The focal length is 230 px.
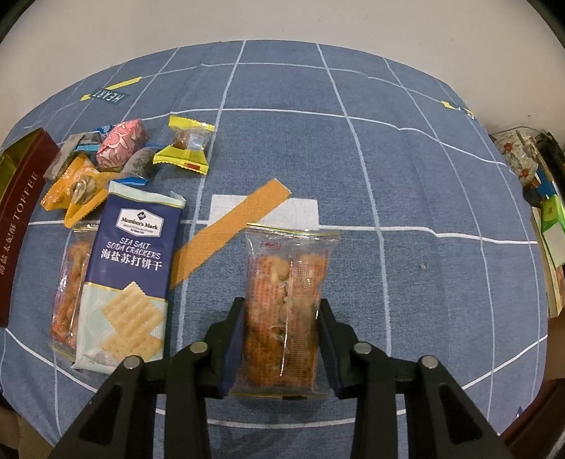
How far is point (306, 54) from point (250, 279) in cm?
34.2

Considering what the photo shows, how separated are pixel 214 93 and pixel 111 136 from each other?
0.394 feet

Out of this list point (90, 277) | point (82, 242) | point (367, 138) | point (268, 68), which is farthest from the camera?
point (268, 68)

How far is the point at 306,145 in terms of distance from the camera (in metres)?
0.181

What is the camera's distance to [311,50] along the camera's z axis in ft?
0.946

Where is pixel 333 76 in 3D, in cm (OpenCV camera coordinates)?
(6.7, -20.2, 24.8)

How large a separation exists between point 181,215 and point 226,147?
7.0 centimetres

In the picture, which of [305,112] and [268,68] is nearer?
[305,112]

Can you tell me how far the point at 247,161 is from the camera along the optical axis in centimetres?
16.9

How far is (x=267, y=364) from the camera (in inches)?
3.81

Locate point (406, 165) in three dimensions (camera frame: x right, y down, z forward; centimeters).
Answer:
(11.3, -5.9, 18.2)

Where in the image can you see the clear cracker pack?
(288, 306)

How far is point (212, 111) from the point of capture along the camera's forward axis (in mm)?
198

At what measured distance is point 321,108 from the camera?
0.208 m

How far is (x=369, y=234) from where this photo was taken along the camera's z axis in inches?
5.85

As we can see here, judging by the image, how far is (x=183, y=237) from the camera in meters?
0.139

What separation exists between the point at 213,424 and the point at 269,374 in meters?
0.052

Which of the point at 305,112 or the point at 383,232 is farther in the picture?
the point at 305,112
